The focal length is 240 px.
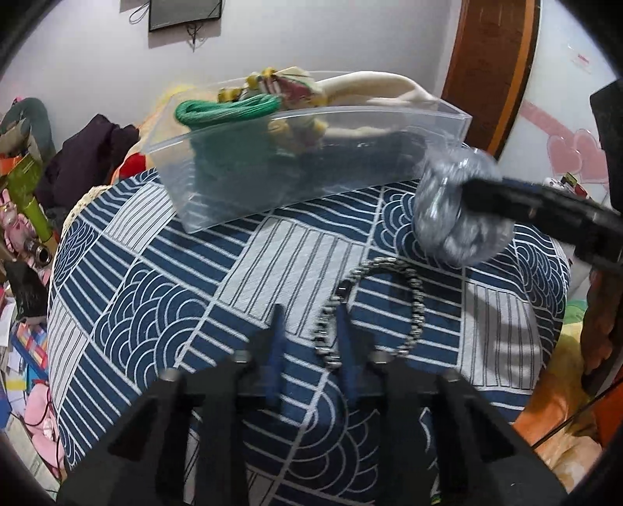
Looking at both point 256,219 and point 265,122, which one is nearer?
point 265,122

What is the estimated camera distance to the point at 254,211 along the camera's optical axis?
0.163 m

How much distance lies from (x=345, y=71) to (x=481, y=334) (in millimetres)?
1773

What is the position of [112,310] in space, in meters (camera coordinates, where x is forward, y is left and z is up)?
(0.115, 0.133, -0.039)

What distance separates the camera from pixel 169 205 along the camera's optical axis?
17.7 centimetres

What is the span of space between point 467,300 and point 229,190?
0.169 m

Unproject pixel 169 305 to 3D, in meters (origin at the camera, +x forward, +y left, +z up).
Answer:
(0.123, 0.085, -0.032)

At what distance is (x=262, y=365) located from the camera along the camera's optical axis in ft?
0.262

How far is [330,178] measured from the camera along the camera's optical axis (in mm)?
166

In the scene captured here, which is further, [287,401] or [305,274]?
[305,274]

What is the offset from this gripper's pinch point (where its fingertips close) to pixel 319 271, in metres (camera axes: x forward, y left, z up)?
(0.012, -0.005, 0.024)

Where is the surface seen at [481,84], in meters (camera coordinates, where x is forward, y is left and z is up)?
(1.220, -1.400, 1.389)

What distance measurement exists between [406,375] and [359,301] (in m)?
0.064

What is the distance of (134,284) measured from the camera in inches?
5.05

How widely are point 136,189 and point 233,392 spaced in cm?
22.8

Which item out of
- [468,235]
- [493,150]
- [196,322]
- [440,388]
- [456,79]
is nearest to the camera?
[440,388]

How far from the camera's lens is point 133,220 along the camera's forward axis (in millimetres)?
163

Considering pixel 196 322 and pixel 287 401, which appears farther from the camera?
pixel 196 322

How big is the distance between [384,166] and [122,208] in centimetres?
24.0

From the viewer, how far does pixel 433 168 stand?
10.5 cm

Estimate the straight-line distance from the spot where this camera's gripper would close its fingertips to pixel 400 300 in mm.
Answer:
53

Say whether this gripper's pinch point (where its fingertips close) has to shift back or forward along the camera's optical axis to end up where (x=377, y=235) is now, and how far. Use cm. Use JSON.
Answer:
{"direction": "forward", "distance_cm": 3.1}

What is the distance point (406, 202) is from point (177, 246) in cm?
17.9

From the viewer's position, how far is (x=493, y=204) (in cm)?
8.5

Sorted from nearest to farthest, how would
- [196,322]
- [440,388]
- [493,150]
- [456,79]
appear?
[440,388]
[196,322]
[493,150]
[456,79]

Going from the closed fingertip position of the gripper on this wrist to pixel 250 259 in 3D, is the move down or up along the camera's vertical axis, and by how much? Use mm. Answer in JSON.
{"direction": "up", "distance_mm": 30}

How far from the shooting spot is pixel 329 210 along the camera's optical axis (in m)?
0.173
